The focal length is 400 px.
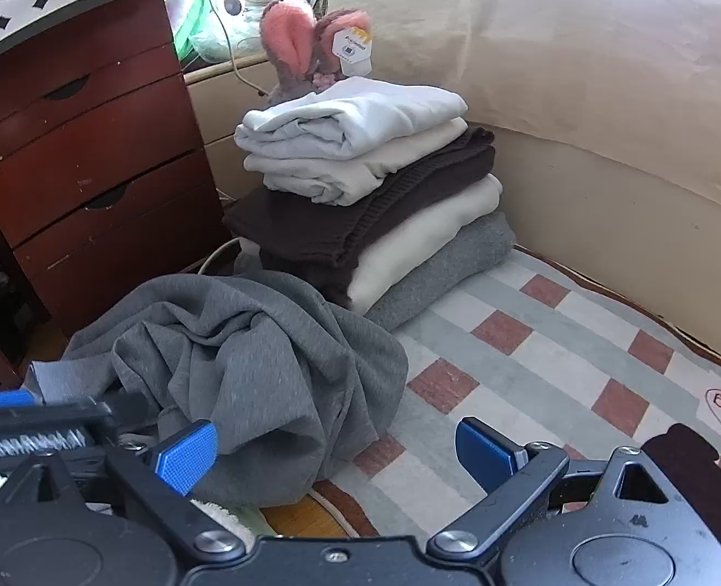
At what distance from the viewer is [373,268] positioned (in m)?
0.501

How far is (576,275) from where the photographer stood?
628 mm

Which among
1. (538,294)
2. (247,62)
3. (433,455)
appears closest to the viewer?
(433,455)

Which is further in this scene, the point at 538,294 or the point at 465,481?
the point at 538,294

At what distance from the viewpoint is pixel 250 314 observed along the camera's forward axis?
16.46 inches

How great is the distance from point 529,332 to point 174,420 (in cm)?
48.9

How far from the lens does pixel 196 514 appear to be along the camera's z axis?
5.7 centimetres

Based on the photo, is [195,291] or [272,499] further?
[195,291]

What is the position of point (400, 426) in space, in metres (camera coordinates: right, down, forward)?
(0.049, 0.158, 0.465)

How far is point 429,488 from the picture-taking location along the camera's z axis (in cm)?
39.8

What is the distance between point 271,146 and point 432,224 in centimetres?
24.2

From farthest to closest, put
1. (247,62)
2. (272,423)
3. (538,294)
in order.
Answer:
1. (247,62)
2. (538,294)
3. (272,423)

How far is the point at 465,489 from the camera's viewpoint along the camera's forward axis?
1.280 feet

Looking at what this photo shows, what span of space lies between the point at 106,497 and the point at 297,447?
280mm

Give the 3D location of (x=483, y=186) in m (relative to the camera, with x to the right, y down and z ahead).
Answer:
(0.200, -0.174, 0.622)

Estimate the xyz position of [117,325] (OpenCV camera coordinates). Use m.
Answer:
(-0.371, 0.043, 0.538)

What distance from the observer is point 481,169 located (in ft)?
1.971

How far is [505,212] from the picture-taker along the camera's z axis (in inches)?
28.51

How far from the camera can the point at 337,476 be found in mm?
425

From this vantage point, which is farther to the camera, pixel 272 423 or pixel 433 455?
pixel 433 455

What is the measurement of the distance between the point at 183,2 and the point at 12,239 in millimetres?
628

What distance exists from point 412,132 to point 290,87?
35.2 cm

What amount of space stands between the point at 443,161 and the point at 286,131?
0.218 metres
